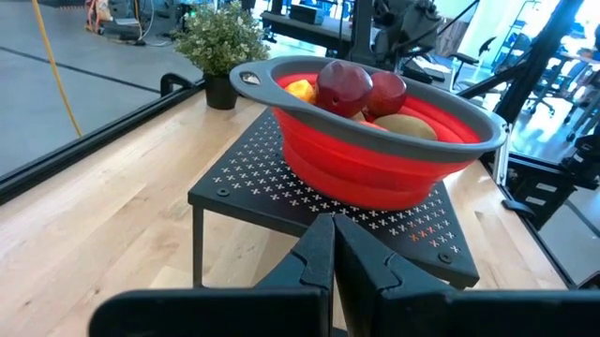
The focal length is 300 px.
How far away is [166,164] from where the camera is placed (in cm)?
46.8

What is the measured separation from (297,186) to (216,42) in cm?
43.7

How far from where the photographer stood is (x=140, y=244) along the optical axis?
335mm

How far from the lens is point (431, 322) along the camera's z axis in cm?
4.0

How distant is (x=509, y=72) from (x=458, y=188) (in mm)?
283

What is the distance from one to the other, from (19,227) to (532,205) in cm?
99.4

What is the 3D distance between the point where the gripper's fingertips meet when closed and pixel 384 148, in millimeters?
84

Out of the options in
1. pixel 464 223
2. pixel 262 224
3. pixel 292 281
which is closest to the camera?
pixel 292 281

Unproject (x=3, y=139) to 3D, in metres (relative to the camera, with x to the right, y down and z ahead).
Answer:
(-1.799, -0.190, 1.807)

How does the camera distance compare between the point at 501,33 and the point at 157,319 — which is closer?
the point at 157,319

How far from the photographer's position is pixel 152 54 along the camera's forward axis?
3.732m

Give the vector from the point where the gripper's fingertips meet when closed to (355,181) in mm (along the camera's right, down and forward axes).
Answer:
(27, -12, 102)

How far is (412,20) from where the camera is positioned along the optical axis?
48.2 centimetres

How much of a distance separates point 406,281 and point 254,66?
0.215 m

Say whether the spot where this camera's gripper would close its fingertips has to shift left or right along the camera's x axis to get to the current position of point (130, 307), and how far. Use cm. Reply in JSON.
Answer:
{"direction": "left", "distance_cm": 3.1}

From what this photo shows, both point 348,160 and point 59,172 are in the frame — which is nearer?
point 348,160

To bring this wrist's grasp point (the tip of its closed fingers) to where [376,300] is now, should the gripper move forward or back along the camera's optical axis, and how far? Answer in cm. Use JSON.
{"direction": "back", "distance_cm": 4.9}

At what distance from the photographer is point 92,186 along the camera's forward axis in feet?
1.290

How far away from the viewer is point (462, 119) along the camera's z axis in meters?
0.281

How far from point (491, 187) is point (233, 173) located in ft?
1.958

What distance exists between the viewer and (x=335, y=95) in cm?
23.4

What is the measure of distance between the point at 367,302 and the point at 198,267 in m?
0.241

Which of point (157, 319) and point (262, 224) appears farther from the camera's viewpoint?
point (262, 224)

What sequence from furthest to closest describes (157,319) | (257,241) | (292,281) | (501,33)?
(501,33) → (257,241) → (292,281) → (157,319)

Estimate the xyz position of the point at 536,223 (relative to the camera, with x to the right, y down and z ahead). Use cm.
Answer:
(61.1, 13.5, 78.3)

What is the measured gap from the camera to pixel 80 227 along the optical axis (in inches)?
13.25

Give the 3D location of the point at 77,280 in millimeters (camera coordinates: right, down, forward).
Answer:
(-214, 103, 285)
